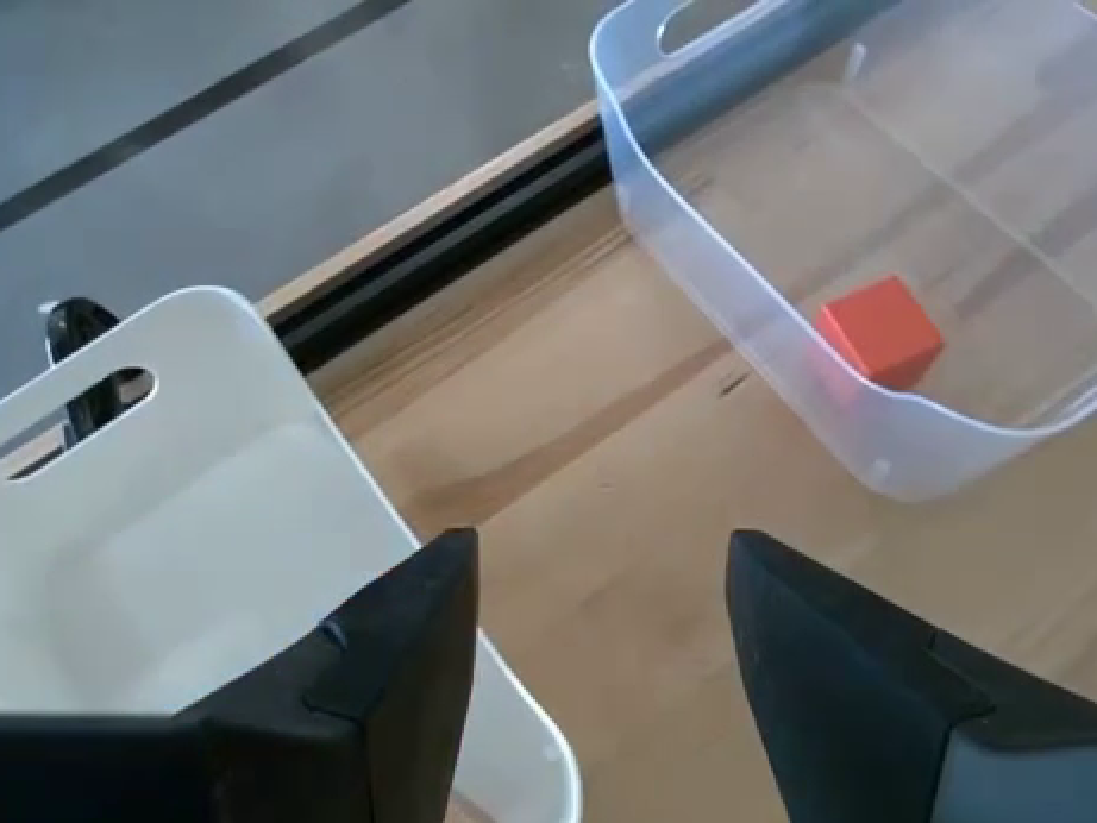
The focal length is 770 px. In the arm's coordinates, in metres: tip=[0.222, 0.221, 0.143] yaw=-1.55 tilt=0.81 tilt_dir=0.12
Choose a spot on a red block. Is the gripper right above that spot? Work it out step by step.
Red block: pixel (876, 324)
Spot straight below the gripper: (631, 704)
Gap right in the picture ≈ 0.089 m
Gap up in the picture ≈ 0.117 m
Picture right, in the arm's axes = (cos(yaw), sin(yaw)) = (cos(-1.55), sin(-1.55)) = (0.021, -1.000)
Picture up, in the arm's axes = (-sin(yaw), cos(yaw)) = (1.000, 0.021)
Move = gap right * picture right + gap up * picture up = 0.089 * (0.021, -1.000) + 0.117 * (1.000, 0.021) = (0.119, -0.087) m
Goal = tip + move = (0.222, 0.221) + (0.119, -0.087) = (0.341, 0.134) m
Length of the move = sqrt(0.119^2 + (-0.087)^2) = 0.147 m
Lined up (within 0.02 m)? 0.147 >= 0.02, so no
